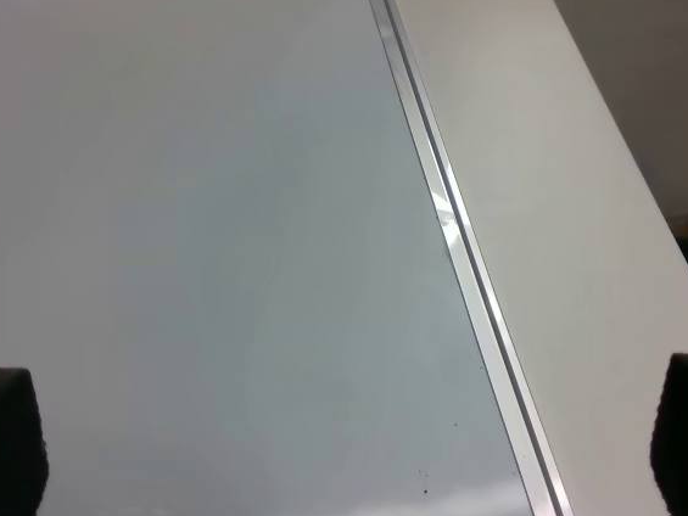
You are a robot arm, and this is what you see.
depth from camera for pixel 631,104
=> Depth: 105.0 centimeters.
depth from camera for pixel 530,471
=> Depth: 36.2 centimeters.
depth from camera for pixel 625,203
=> Depth: 45.6 centimeters.
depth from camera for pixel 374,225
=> Depth: 44.0 centimeters.
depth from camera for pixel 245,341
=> Depth: 39.4 centimeters.
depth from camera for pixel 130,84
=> Depth: 50.3 centimeters.
